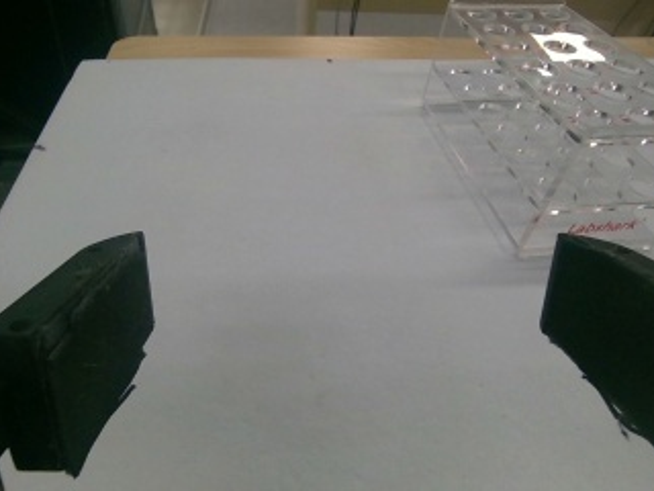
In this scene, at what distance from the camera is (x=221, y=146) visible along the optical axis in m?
0.277

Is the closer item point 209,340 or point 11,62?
point 209,340

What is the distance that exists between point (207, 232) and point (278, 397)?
0.314 ft

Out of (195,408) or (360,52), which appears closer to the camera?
(195,408)

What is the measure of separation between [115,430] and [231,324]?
59mm

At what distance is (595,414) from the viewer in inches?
6.93

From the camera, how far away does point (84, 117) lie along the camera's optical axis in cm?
28.7

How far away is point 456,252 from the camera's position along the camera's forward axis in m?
0.230

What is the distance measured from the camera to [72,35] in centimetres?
109.9

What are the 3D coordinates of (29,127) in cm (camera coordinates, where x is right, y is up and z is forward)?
(-79.4, 31.4, 113.0)

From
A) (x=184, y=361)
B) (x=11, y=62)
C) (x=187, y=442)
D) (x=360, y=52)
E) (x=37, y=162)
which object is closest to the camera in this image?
(x=187, y=442)

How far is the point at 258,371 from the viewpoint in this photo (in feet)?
0.570

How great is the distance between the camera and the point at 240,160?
26.8cm

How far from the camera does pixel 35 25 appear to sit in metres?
1.013

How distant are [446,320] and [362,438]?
0.067 meters

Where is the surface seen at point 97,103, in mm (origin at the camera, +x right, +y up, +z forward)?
(-161, 100, 300)

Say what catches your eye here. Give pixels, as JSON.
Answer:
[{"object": "clear acrylic tube rack", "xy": [573, 154]}]

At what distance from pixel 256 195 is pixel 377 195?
0.069m
